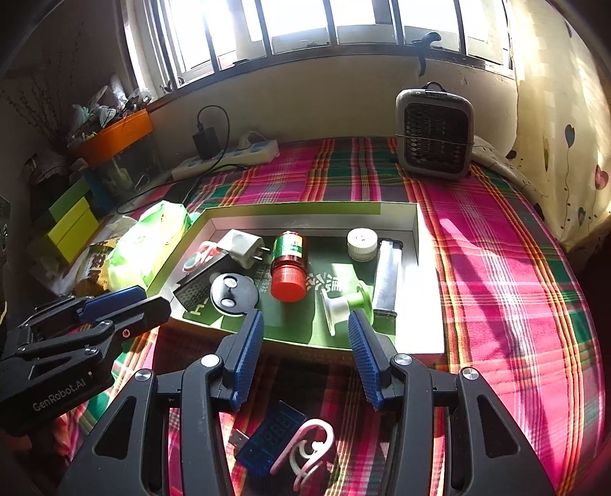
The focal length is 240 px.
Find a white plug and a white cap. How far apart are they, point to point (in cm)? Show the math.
White plug: pixel (244, 247), depth ≈ 22.5 cm
White cap: pixel (361, 240), depth ≈ 20.5 cm
Gap in the image plane ≈ 10.9 cm
Depth gap = 22.5 - 20.5 = 2.0 cm
Total distance = √(gap in the image plane² + depth gap²) = √(10.9² + 2.0²) = 11.1 cm
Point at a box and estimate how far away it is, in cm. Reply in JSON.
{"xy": [296, 327], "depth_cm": 17.6}
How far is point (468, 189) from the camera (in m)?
0.278
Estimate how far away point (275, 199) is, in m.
0.321
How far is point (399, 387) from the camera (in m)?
0.068
